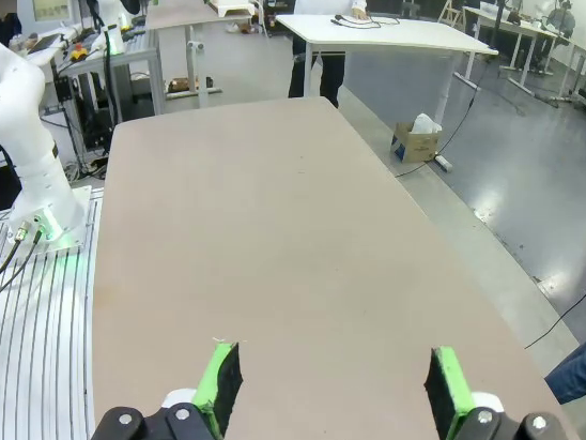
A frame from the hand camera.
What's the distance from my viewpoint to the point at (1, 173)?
5.1 feet
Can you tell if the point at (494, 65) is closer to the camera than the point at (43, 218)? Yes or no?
No
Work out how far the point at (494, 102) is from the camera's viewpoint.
11.5 feet
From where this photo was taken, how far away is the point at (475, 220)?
6.8 feet
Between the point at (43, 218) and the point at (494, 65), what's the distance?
18.0 feet
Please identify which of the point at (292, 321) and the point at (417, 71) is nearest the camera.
The point at (292, 321)
